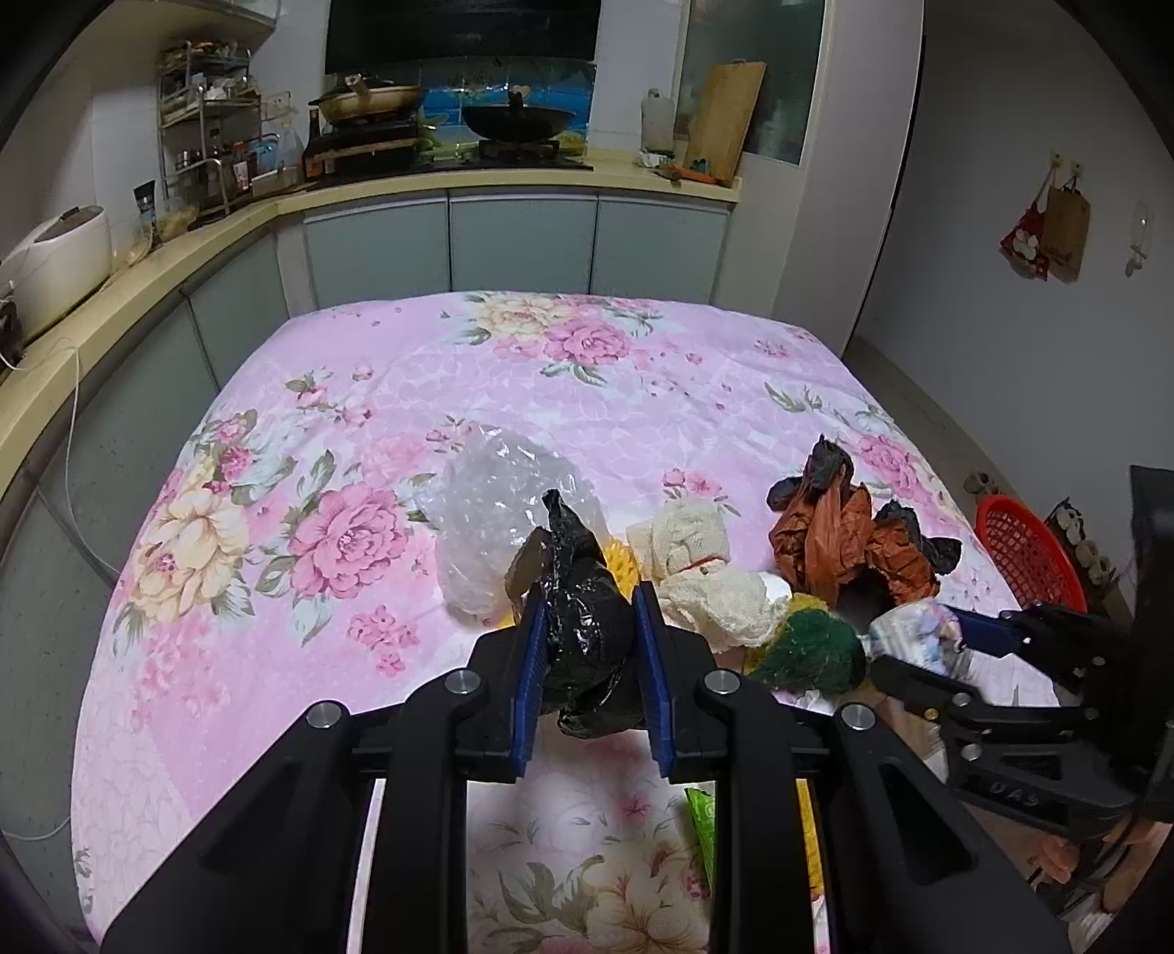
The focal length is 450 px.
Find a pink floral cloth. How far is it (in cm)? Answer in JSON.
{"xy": [279, 581], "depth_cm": 20.6}
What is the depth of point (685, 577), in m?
0.195
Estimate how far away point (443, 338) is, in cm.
38.2
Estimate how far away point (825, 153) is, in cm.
69.2
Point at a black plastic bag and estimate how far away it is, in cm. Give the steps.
Pixel: (593, 690)
Edges: (549, 616), (632, 609)
Span in pixels = √((632 − 549)² + (616 − 609)²) = 83 px
True span ≈ 2.1 cm
Depth = focal length × true span ÷ span in pixels = 450 × 2.1 ÷ 83 = 11.4 cm
